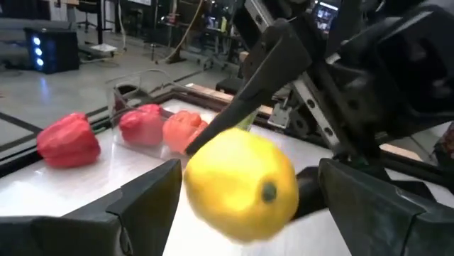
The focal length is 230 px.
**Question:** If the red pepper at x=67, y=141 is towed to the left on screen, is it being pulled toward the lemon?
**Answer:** No

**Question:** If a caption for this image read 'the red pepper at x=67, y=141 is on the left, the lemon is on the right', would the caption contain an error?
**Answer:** No

